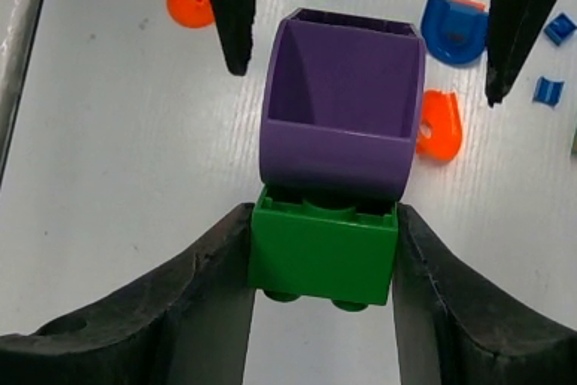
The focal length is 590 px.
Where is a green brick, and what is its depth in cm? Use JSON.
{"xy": [310, 251], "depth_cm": 12.3}
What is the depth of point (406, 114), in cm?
12.0
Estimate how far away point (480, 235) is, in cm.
39.3
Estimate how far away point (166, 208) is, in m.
0.414
